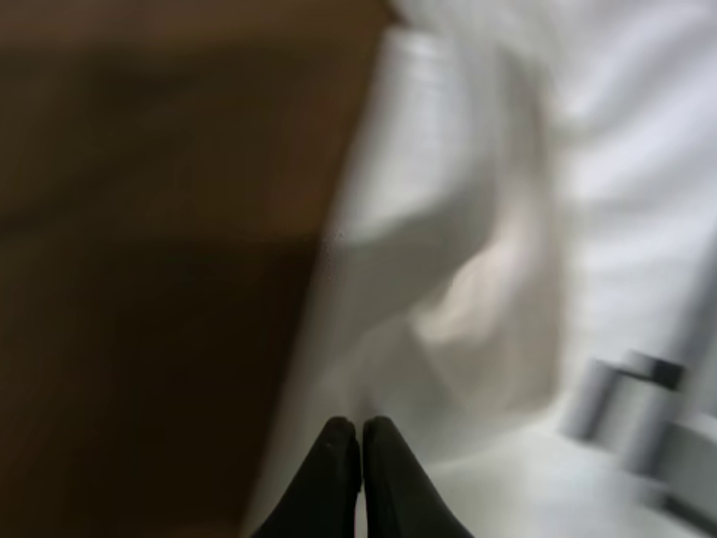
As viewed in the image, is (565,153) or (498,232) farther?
(565,153)

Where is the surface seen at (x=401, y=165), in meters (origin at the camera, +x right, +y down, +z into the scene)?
(0.015, -0.035, 0.166)

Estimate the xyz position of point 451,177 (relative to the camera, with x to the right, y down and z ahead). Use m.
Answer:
(0.031, -0.031, 0.162)

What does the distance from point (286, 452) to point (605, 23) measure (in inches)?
7.37

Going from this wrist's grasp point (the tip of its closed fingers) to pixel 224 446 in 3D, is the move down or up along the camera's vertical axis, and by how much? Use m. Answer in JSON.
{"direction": "down", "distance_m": 0.019}

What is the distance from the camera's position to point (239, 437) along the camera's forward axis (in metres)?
0.146

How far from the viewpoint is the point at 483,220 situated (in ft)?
0.469

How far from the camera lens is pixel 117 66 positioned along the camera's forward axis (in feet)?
0.597

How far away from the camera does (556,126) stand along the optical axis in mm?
167

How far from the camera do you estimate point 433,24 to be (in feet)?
0.593

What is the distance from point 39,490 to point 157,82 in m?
0.141

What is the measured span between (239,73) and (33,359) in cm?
12.0

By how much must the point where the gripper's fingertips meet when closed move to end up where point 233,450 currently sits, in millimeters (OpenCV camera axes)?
(-37, 20, 50)

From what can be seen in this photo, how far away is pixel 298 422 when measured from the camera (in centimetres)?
14.3

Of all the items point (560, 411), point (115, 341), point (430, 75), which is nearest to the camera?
point (560, 411)

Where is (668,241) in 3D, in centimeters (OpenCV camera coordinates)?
(10.0, -0.9, 15.5)

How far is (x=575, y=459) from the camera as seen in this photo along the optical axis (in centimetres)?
13.3

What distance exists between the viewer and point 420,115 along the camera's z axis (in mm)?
171

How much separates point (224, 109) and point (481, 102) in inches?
3.62

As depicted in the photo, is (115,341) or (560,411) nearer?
(560,411)

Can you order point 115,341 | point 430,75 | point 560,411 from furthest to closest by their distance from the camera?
1. point 430,75
2. point 115,341
3. point 560,411

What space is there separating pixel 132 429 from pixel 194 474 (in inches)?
0.95

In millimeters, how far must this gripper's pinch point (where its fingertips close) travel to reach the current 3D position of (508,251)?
74

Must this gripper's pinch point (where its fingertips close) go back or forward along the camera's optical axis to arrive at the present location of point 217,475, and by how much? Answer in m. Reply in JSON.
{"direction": "forward", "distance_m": 0.048}

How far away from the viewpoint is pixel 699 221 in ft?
0.511

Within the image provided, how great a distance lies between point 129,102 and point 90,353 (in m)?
0.091
